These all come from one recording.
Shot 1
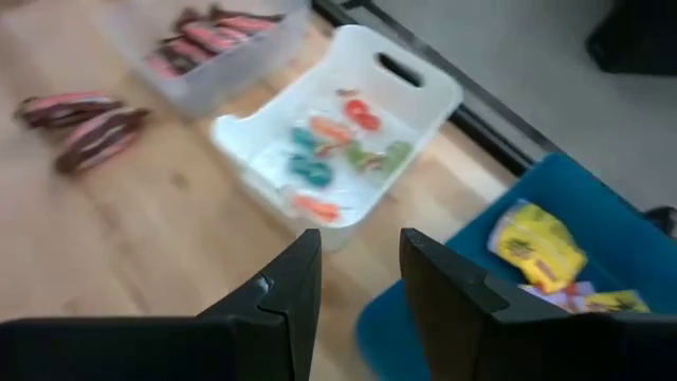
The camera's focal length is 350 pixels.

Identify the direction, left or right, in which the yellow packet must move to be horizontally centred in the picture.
Left.

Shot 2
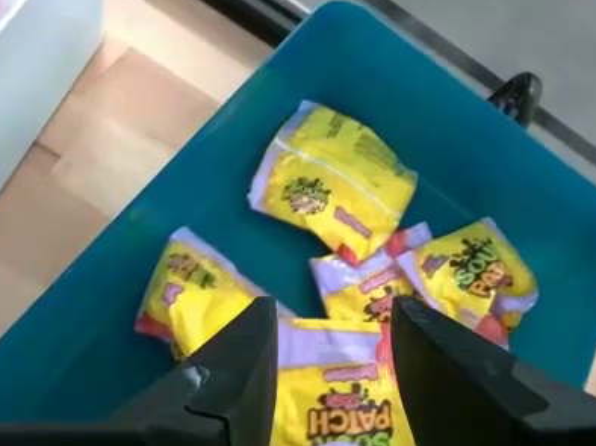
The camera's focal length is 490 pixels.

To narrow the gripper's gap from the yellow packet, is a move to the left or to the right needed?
Left.

